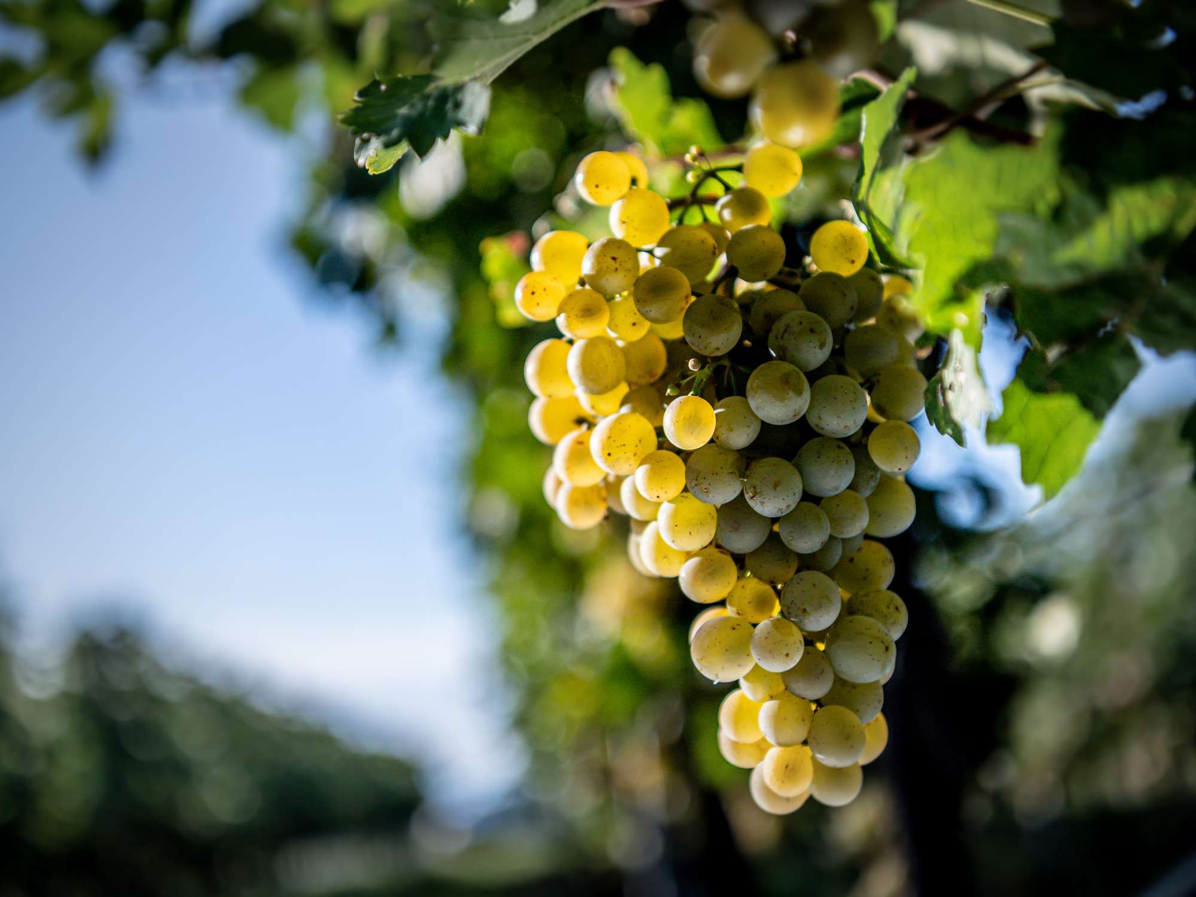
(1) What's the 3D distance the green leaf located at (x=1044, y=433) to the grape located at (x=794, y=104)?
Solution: 4.7 in
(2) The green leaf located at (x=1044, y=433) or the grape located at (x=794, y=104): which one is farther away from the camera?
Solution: the green leaf
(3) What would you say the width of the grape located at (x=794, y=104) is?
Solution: 0.6 in
